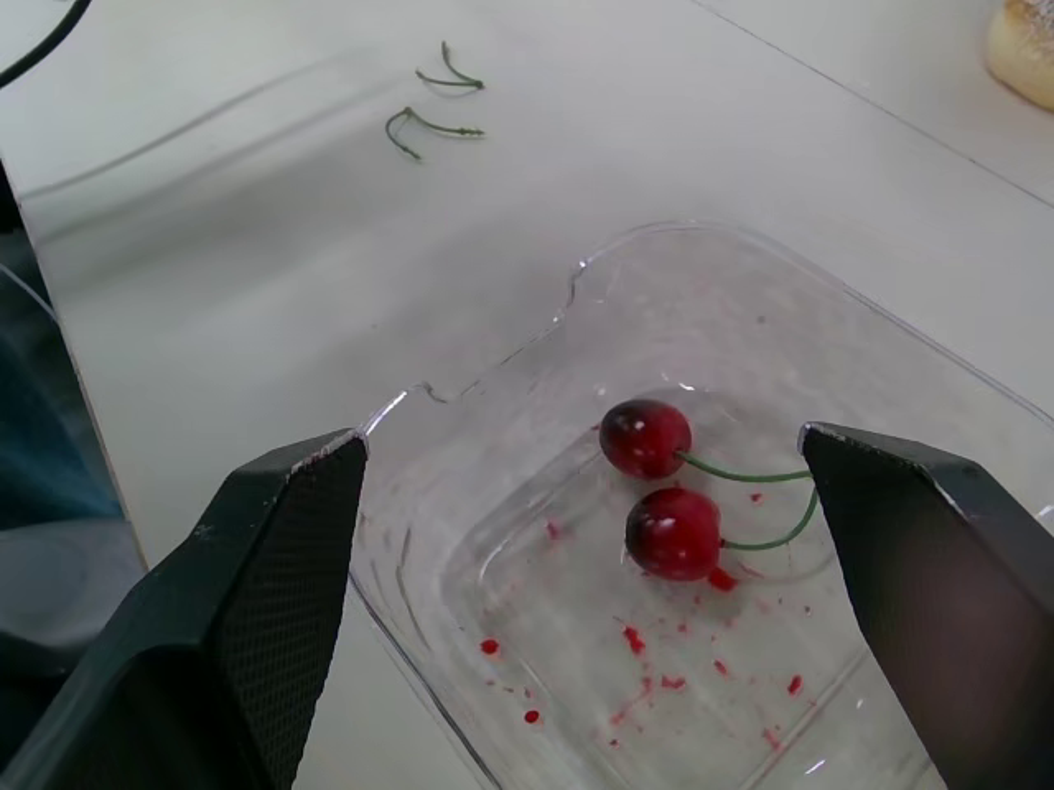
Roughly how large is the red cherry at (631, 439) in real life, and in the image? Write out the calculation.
Actual size ~ 3.0 cm
Opposite edges: (600, 439), (690, 439)
Apparent size = 690 - 600 = 90 px
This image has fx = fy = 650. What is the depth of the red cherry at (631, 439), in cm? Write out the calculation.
Depth = focal length * actual size / apparent size = 650 * 3.0 / 90 = 21.7 cm
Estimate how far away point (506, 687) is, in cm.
19.9
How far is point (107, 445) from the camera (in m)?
0.259
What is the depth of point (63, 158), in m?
0.359
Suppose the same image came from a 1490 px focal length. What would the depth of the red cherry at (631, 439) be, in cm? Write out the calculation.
Depth = focal length * actual size / apparent size = 1490 * 3.0 / 90 = 49.7 cm
